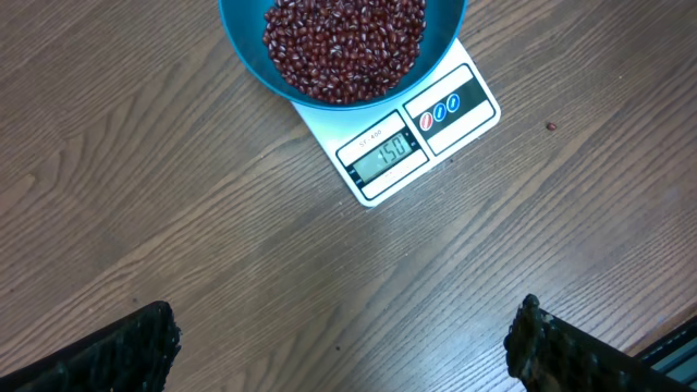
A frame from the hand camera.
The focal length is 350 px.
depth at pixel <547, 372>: 0.083 metres.
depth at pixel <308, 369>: 0.350 metres.
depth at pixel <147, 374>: 0.084 metres.
